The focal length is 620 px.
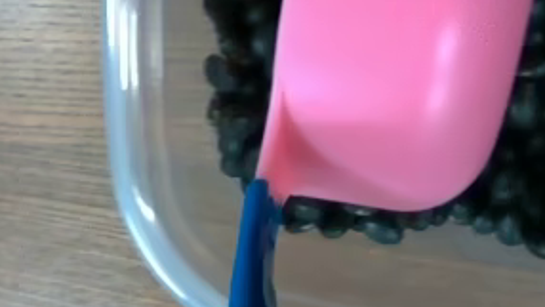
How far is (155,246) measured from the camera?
0.418 feet

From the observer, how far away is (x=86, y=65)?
0.201m

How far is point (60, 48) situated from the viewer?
0.660ft

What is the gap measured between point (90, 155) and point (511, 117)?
13.4 cm

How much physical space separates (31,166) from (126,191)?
10.5 centimetres

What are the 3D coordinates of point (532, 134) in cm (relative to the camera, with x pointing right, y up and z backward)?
(6.4, 0.5, -15.4)

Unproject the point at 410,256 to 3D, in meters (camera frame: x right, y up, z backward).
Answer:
(0.043, -0.032, -0.196)

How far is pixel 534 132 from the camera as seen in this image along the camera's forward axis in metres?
0.154

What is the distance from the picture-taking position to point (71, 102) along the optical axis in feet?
0.674

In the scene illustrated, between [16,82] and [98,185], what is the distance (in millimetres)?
45

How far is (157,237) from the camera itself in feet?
0.419

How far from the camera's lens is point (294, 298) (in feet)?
0.681

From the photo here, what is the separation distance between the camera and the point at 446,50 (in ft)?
0.347

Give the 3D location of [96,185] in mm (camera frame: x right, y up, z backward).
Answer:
(-61, -11, -212)

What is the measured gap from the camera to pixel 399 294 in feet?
0.656

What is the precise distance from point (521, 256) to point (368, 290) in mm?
48

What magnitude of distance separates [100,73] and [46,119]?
0.027 metres
